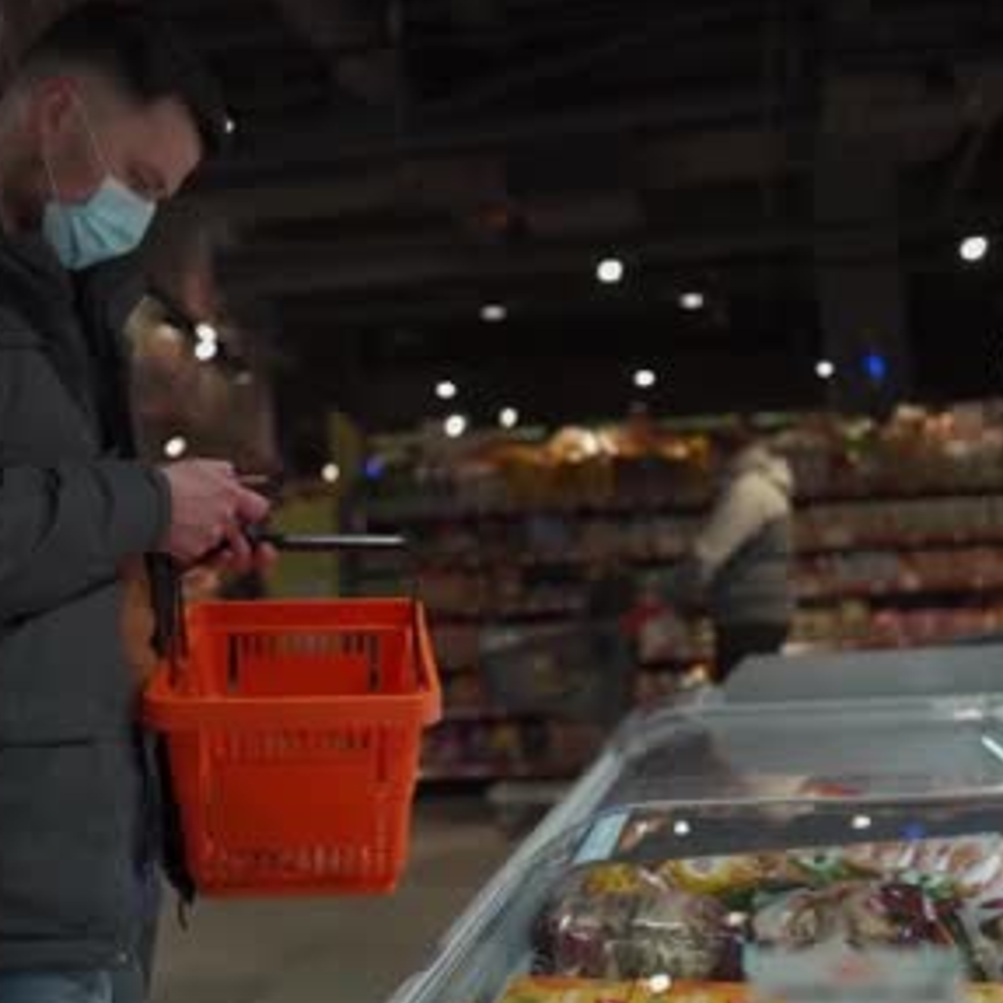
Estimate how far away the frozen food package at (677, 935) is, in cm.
150.7
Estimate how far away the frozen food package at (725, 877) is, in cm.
175.6
